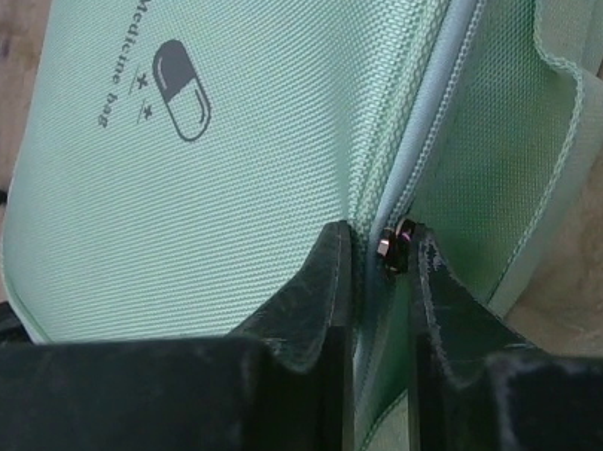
### fingers to the mint-green woven-fabric zip case located at (328, 12) how far
A) 111 mm
B) 207 mm
C) 385 mm
D) 60 mm
D

